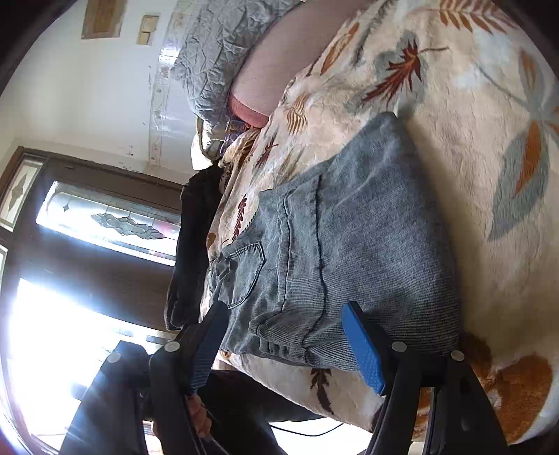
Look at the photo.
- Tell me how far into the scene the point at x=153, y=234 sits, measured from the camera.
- approximately 122.0 cm
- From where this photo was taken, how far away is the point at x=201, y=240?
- approximately 76.7 cm
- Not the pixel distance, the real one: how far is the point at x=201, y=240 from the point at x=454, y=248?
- approximately 78.8 cm
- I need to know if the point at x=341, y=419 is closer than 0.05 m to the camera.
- no
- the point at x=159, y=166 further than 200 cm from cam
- no
